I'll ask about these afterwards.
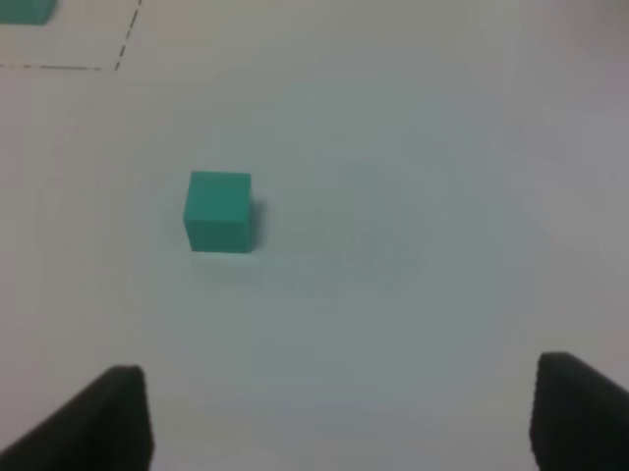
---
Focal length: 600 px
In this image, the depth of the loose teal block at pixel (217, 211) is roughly 14.8 inches.
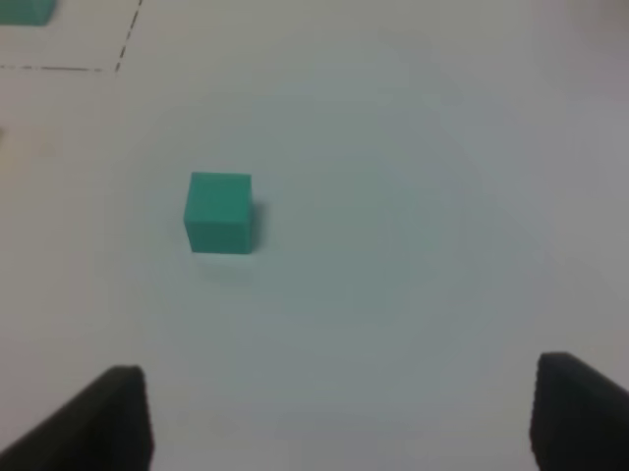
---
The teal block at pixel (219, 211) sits 14.9 inches from the camera.
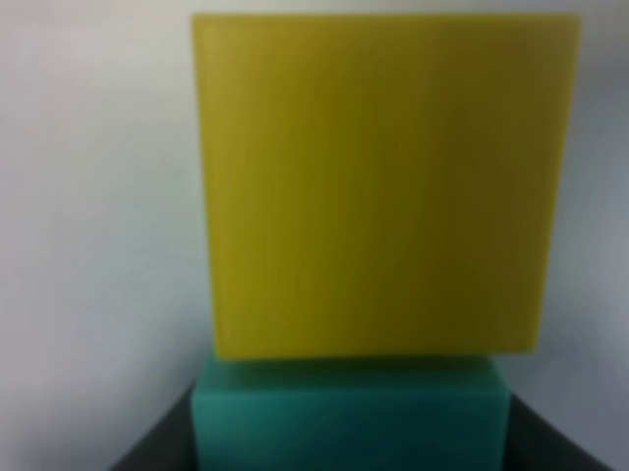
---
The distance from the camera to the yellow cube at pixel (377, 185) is 3.3 inches.
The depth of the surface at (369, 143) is 3.2 inches.
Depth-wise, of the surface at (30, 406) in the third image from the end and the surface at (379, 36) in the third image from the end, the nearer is the surface at (30, 406) in the third image from the end.
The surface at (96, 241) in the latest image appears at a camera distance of 4.3 inches.
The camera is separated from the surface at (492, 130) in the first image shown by 19.1 inches.
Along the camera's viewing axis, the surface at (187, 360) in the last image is 4.7 inches out.
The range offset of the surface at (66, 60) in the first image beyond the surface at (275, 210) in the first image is 3.2 inches.
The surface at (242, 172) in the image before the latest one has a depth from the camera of 17.6 inches.
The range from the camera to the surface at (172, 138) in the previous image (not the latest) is 18.3 inches.
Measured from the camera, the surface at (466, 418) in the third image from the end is 13.6 inches away.
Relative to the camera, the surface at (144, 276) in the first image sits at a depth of 15.4 inches.
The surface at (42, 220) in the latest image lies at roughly 4.2 inches from the camera.
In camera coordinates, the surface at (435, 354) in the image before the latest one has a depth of 14.5 inches.
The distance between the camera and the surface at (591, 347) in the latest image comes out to 4.8 inches.
